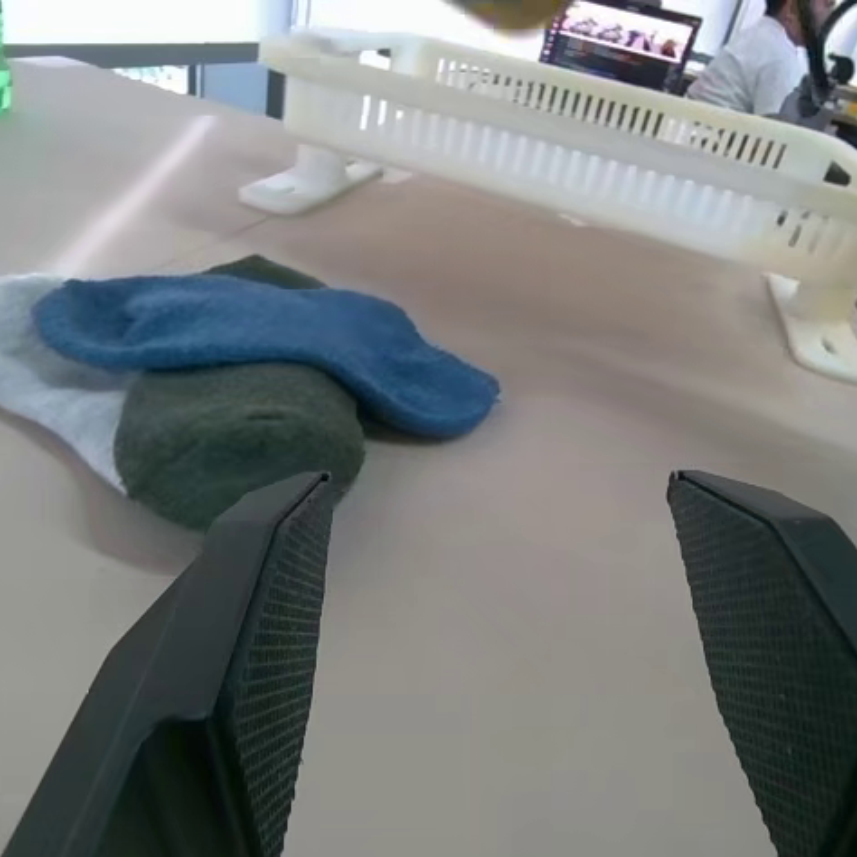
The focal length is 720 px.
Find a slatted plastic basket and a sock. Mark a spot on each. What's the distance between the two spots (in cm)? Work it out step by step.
Slatted plastic basket: at (707, 179), depth ≈ 33.7 cm
Sock: at (205, 320), depth ≈ 25.9 cm
Difference across the image ≈ 22.7 cm
Depth difference = 33.7 - 25.9 = 7.8 cm
Total distance = √(difference across the image² + depth difference²) = √(22.7² + 7.8²) = 24.0 cm
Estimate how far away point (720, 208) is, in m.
0.345
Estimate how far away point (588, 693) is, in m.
0.181
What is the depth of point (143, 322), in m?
0.255
